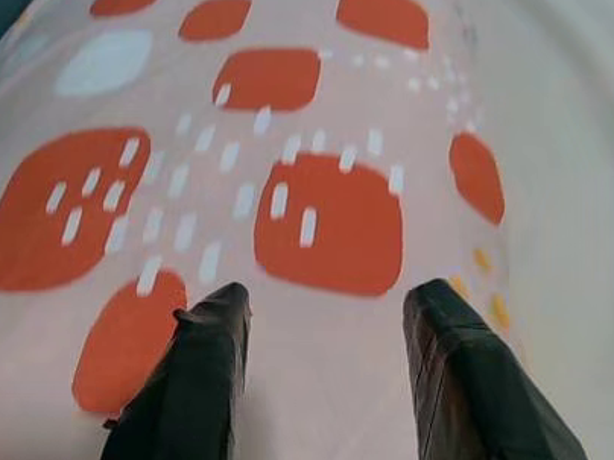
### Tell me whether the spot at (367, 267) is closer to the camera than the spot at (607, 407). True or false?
true

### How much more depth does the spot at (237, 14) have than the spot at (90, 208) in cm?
8.6 cm

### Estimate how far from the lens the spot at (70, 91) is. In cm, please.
30.7 cm

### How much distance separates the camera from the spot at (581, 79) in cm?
53.5 cm

